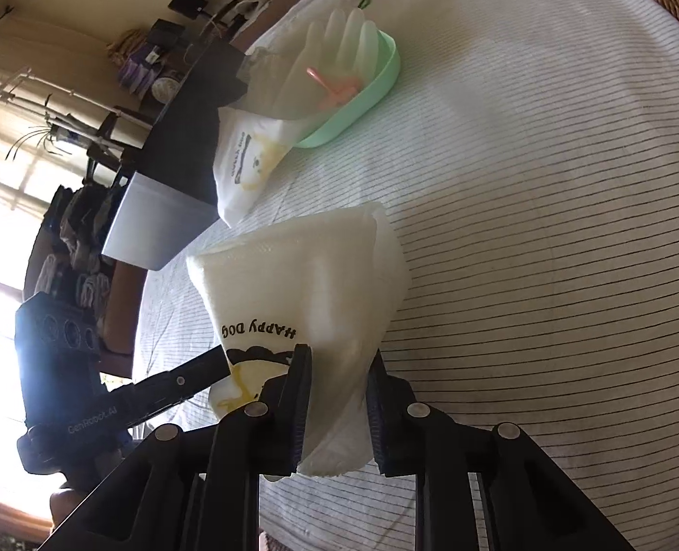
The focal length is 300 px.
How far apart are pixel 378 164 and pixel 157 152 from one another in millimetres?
242

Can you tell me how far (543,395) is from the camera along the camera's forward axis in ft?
0.286

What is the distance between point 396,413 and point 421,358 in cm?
5.2

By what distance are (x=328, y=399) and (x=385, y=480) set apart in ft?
0.189

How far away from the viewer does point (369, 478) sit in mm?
124

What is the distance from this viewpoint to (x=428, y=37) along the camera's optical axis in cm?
18.3

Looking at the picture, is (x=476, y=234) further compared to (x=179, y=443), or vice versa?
(x=476, y=234)

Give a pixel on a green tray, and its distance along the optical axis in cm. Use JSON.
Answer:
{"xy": [366, 92], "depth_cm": 17.8}

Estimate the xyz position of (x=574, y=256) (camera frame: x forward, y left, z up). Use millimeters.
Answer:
(92, -93, 7)

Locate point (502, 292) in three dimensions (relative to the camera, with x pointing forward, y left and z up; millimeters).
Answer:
(111, -67, -7)

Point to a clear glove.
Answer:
(337, 38)

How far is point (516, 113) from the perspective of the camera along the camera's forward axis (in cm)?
12.2

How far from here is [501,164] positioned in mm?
123

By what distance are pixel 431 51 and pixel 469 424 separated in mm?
246

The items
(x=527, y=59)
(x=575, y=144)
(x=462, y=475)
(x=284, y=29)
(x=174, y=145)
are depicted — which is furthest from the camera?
(x=284, y=29)

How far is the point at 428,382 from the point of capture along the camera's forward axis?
122mm

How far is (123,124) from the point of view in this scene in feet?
4.035

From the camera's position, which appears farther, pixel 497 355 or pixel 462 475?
pixel 497 355

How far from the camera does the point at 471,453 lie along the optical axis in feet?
0.210
